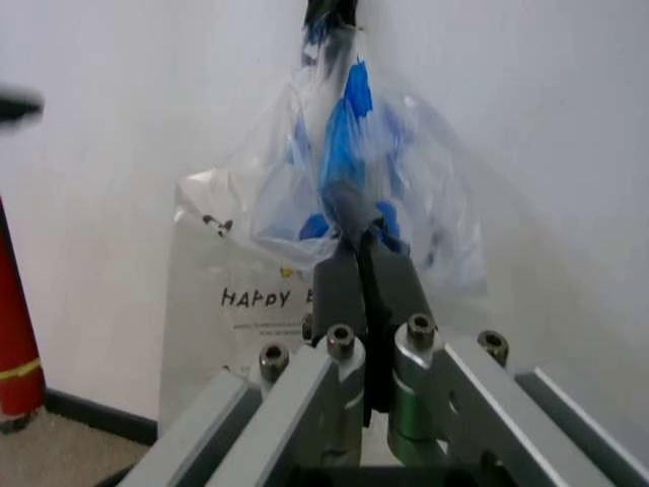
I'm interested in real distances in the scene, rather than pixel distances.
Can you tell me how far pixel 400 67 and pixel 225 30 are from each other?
0.826ft

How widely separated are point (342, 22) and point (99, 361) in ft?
2.36

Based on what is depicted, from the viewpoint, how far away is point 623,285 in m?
0.36

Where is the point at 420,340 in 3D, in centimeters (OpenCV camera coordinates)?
(2.6, 1.8, 8.7)

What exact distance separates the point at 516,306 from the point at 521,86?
0.19 meters

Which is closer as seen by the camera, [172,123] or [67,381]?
[172,123]

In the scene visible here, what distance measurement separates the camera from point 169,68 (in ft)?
1.67

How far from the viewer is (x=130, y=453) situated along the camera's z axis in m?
0.70

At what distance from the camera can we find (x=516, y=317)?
402 mm

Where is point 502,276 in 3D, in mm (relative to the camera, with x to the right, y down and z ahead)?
(221, 27, 399)

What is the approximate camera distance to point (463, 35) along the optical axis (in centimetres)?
37.0

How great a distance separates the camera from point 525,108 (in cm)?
36.2

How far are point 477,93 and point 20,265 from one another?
955 mm

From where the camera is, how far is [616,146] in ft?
1.12

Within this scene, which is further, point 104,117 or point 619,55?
point 104,117

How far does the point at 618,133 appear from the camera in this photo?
0.34 meters

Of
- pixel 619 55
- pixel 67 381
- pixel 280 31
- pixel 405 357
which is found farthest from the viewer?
pixel 67 381

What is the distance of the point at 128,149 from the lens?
568mm

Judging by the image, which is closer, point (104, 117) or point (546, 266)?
point (546, 266)

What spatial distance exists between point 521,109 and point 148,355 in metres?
0.69

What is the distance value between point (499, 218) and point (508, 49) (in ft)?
0.47

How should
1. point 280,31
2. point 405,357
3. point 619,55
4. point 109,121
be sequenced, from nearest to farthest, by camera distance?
point 405,357 < point 619,55 < point 280,31 < point 109,121

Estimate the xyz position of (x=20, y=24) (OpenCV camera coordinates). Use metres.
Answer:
(-0.555, -0.308, 0.600)
